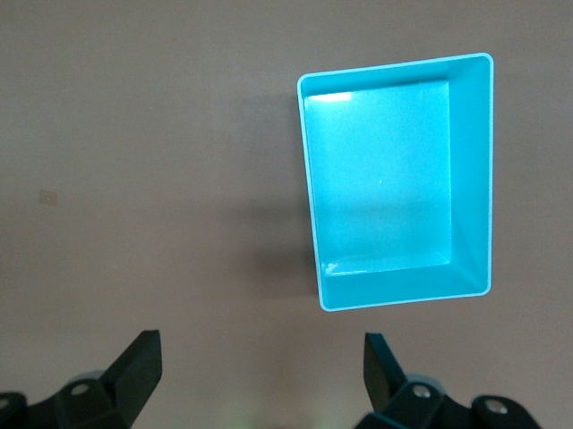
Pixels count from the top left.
The distance between the lens and the box @ 470,179 is 0.491 m.
From the viewpoint of this photo, the spot at pixel 52,266 is 0.583 m away.
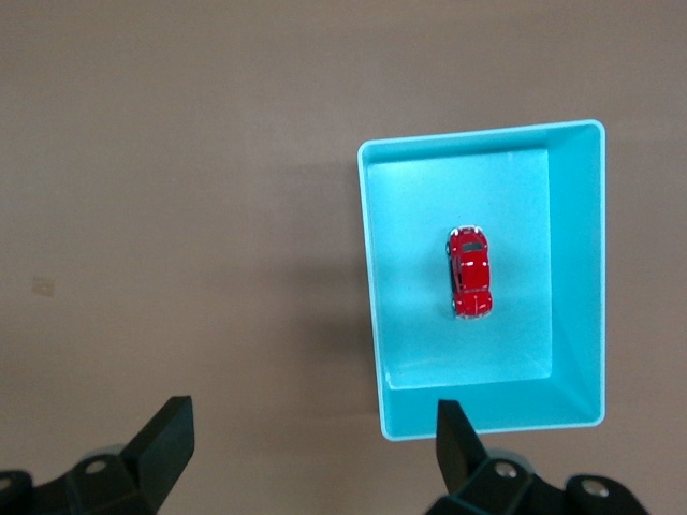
The distance between the lens and the spot at pixel 232,379 is 0.549 m.
From the viewpoint of this photo, the toy @ 469,273 is 0.483 m away.
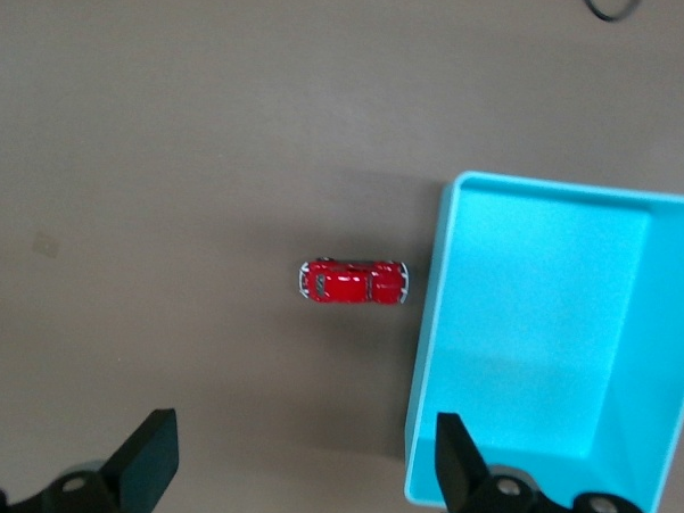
The distance between the lens and the red beetle toy @ 351,280 is 0.453 m.
From the viewpoint of this photo, the blue box @ 542,331 is 0.488 m away.
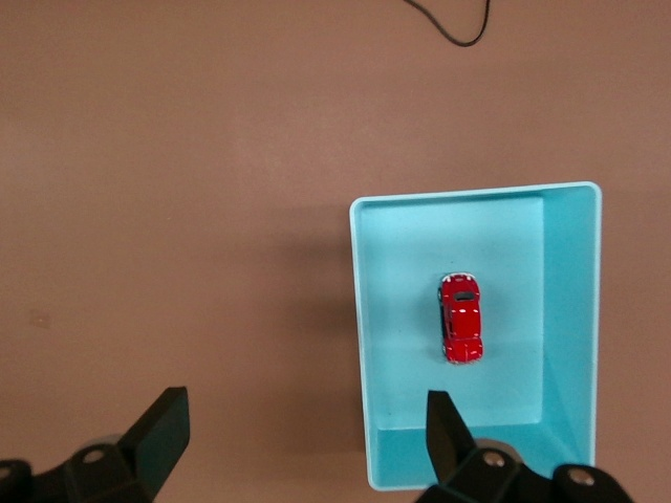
The distance between the lens and the box @ 570,313 is 0.440 m.
From the viewpoint of this photo, the toy @ 462,316 is 0.468 m away.
